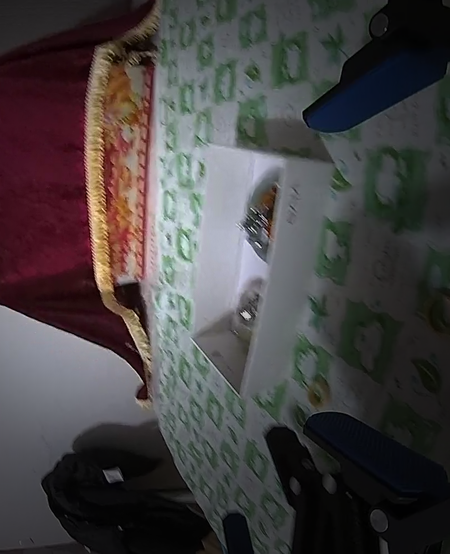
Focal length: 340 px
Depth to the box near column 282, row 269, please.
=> 8.7 inches
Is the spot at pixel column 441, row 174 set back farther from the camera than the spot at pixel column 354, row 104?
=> yes
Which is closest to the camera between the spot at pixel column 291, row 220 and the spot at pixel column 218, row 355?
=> the spot at pixel column 291, row 220
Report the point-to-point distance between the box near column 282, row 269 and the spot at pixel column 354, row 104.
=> 5.6 inches
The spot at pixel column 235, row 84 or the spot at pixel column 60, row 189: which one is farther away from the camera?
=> the spot at pixel column 60, row 189
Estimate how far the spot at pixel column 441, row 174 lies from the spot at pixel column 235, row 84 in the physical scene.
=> 8.5 inches
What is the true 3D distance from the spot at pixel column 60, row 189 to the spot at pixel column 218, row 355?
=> 15.1 inches
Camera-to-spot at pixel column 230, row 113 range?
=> 11.8 inches
